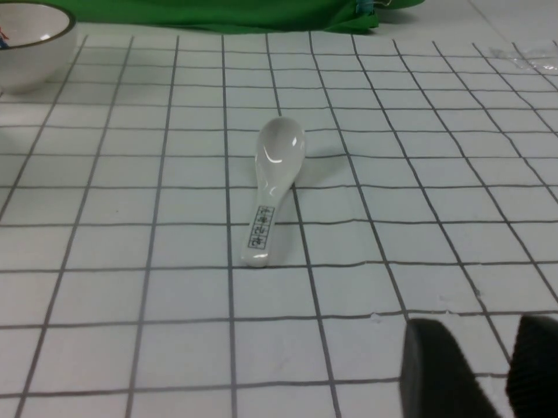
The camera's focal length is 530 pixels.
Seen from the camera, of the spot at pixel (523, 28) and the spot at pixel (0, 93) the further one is the spot at pixel (523, 28).
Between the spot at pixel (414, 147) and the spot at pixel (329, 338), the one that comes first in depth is the spot at pixel (329, 338).
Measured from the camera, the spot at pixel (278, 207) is 0.357 m away.
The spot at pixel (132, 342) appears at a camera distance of 0.272 m.
